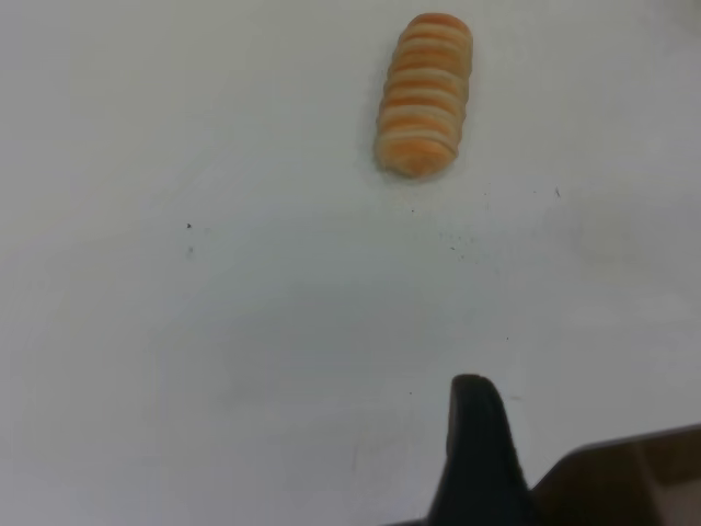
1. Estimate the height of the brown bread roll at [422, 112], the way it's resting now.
0.038 metres.
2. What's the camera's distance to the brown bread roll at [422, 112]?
0.487 metres.
